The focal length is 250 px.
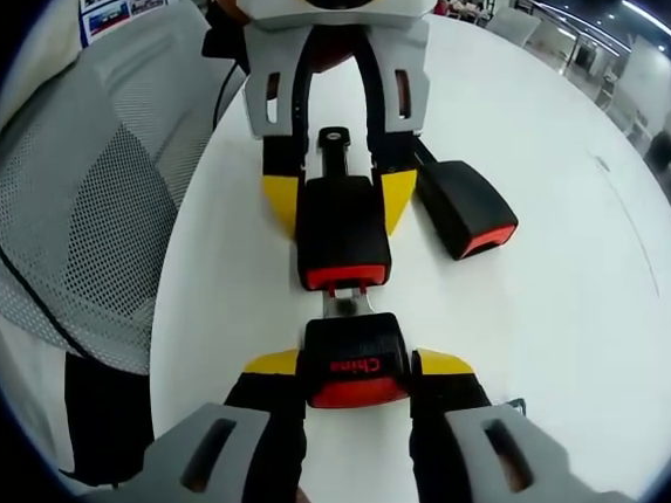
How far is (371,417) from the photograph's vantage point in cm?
11.0

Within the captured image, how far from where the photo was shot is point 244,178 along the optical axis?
0.198 meters

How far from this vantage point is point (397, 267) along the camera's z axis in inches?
6.06

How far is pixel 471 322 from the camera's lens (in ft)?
0.438

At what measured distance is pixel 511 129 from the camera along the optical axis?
0.247m

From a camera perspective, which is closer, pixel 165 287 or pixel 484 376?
pixel 484 376

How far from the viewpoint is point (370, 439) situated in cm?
10.4

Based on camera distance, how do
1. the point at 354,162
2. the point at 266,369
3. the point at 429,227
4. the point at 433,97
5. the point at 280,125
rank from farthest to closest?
the point at 433,97 → the point at 354,162 → the point at 429,227 → the point at 280,125 → the point at 266,369

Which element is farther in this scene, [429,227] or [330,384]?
[429,227]

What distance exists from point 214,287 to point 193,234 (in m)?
0.052

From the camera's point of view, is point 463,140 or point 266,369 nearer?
point 266,369

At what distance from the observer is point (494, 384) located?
112 mm

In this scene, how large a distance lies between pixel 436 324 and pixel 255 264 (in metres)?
0.119

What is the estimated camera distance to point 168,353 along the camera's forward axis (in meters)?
0.126

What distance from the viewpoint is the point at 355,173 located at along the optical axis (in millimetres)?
194

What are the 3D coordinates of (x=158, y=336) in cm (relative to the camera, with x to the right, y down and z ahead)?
(-12.1, 5.8, 13.1)

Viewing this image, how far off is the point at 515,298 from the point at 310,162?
0.195m

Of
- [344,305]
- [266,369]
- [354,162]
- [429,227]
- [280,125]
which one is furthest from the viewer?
[354,162]

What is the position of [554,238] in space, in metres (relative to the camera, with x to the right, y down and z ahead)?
(0.200, -0.012, 0.162)

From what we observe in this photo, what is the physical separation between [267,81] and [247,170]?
0.115m

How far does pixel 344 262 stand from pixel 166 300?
12.9 centimetres

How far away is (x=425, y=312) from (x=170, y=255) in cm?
18.6

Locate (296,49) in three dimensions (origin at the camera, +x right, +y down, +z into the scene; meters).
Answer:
(-0.019, -0.095, 0.088)
